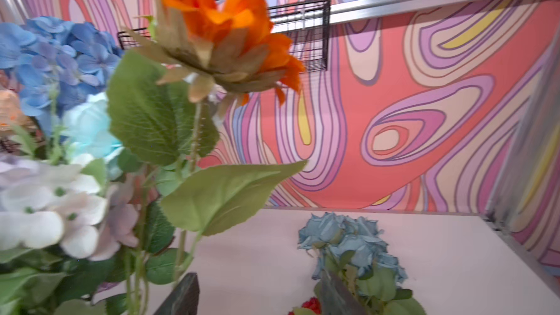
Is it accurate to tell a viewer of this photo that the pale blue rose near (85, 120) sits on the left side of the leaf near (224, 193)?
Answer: Yes
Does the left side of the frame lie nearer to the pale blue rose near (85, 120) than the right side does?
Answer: Yes
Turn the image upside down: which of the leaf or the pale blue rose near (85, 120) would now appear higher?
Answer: The leaf
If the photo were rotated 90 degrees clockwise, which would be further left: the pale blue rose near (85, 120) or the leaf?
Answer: The leaf
